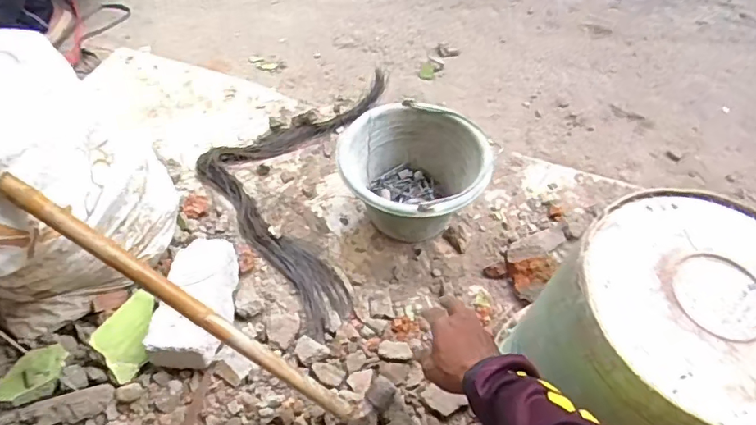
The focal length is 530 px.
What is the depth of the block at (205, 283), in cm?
83.7
